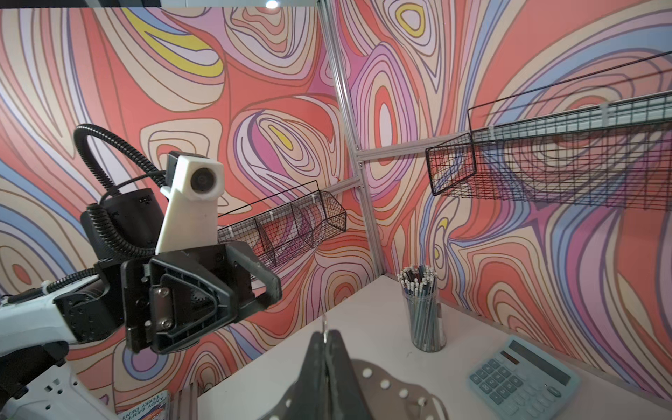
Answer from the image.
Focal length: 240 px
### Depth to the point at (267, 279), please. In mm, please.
approx. 183 mm

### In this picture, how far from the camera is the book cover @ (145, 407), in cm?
approx. 61.6 cm

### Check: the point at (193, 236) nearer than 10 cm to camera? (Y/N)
N

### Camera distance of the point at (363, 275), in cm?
approx. 96.9 cm

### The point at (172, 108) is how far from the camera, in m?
approx. 0.626 m

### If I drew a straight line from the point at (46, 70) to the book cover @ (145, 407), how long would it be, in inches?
approx. 31.1 in

